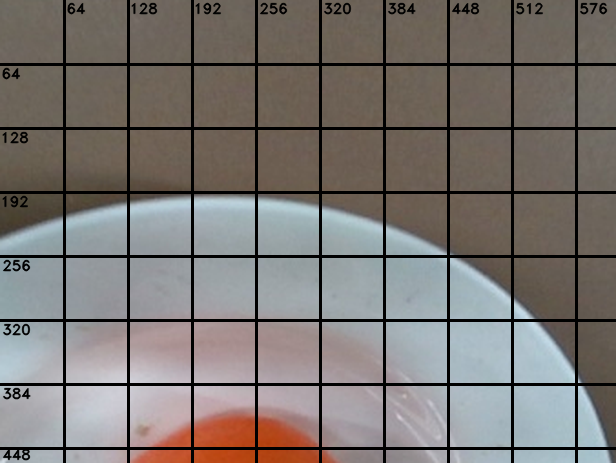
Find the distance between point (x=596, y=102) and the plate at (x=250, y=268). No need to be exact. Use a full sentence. The vector from point (x=596, y=102) to the plate at (x=250, y=268) has a length of 0.11 meters.
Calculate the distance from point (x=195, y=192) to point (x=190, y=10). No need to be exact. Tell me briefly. The distance from point (x=195, y=192) to point (x=190, y=10) is 0.04 meters.
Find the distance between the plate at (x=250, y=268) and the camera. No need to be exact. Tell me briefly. The plate at (x=250, y=268) is at a depth of 0.16 meters.
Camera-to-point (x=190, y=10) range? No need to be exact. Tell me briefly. The distance from the camera to point (x=190, y=10) is 0.17 meters.
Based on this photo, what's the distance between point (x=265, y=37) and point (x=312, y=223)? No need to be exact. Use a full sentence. A string stretched from point (x=265, y=37) to point (x=312, y=223) would measure 0.05 meters.
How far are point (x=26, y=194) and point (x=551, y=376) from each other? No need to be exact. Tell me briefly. The distance of point (x=26, y=194) from point (x=551, y=376) is about 0.14 meters.
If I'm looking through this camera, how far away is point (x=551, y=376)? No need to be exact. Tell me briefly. The camera is separated from point (x=551, y=376) by 0.18 meters.
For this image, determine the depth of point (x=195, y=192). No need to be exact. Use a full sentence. The estimated depth of point (x=195, y=192) from the camera is 0.18 meters.
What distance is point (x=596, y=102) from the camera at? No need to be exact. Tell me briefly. Judging by eye, point (x=596, y=102) is 0.20 meters from the camera.
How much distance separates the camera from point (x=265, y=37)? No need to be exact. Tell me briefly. The distance from the camera to point (x=265, y=37) is 0.18 meters.
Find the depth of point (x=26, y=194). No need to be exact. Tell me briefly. Looking through the camera, point (x=26, y=194) is about 0.17 meters away.
